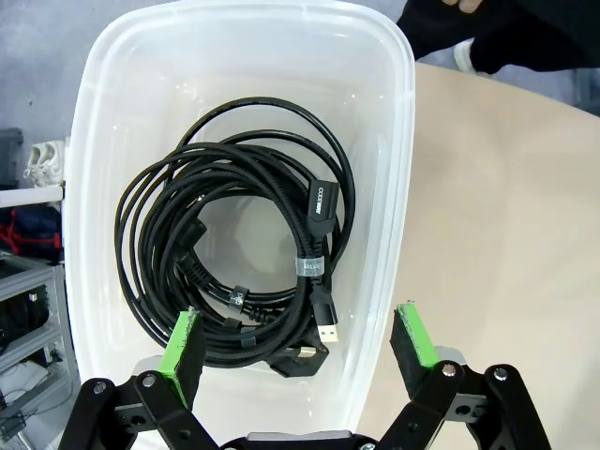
Prompt: Which of the two, the spot at pixel (283,140) or the spot at pixel (514,407), is further from the camera?
Response: the spot at pixel (283,140)

Prompt: Straight-line distance, the spot at pixel (514,407) to the spot at pixel (93,43) in cm? A rough figure will do.
Response: 174 centimetres

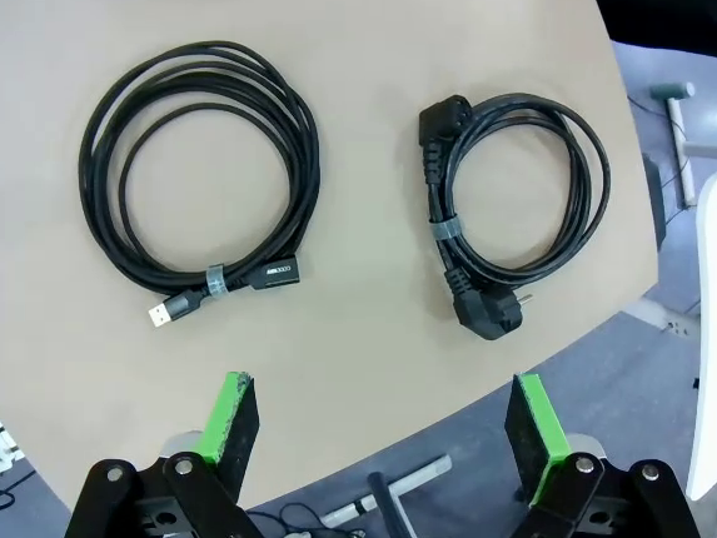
Prompt: Straight-line distance, the USB coil at (267,275) to the spot at pixel (529,274) in cm? A rough figure will do.
Response: 19 centimetres

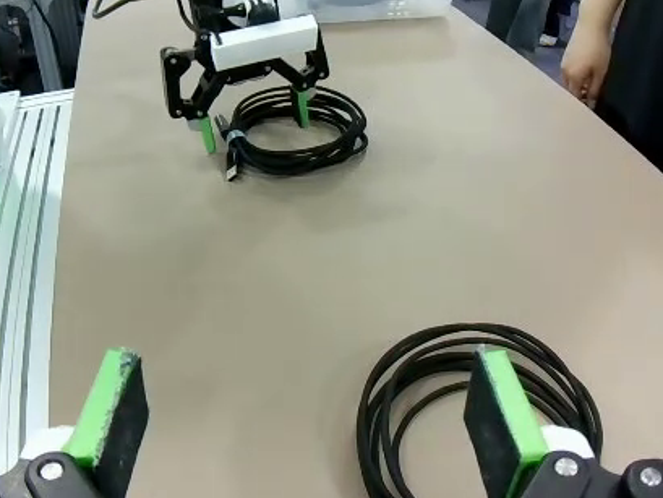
Prompt: Straight-line distance, the spot at pixel (305,265) to the spot at pixel (483,291) in cm? A rough figure will do.
Response: 14 centimetres

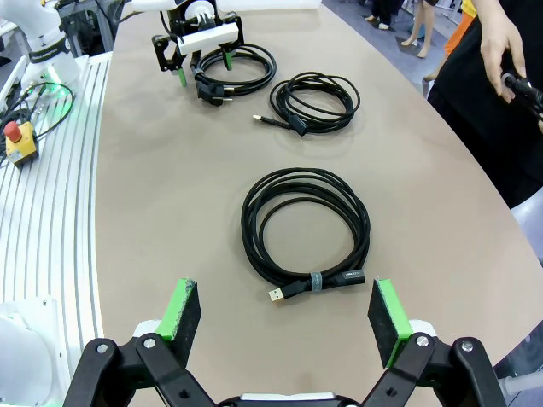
Prompt: Straight-line distance, the spot at pixel (177,55) to the power coil at (213,92) in cm? A rough figure will do.
Response: 9 centimetres

